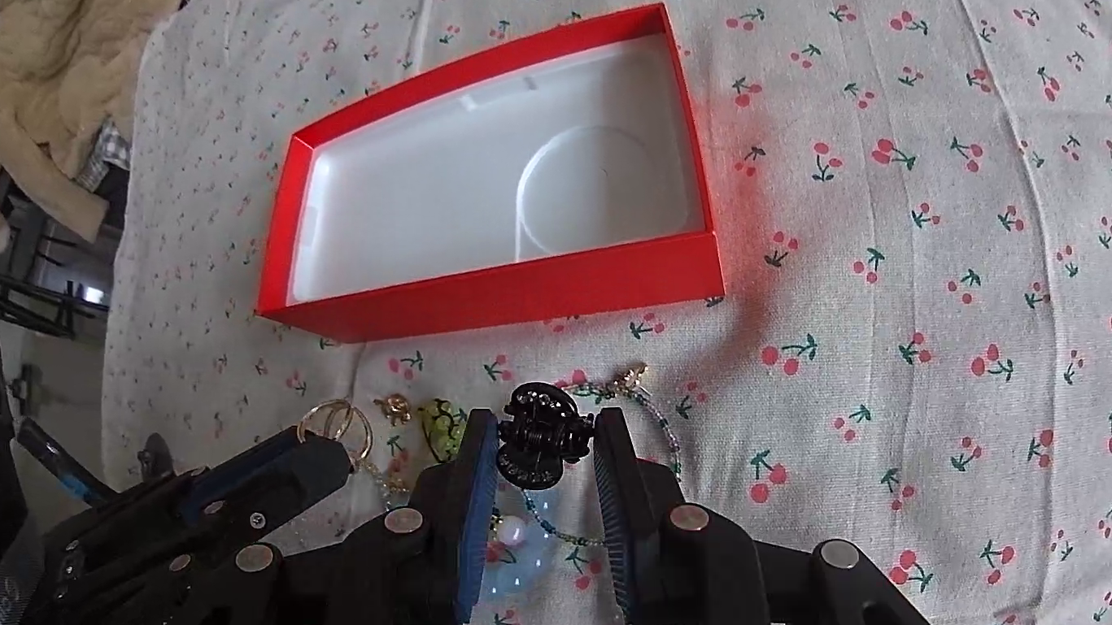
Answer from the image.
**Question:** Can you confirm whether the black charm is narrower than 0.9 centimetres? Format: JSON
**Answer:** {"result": false}

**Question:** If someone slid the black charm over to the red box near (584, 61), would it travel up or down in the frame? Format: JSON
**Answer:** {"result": "up"}

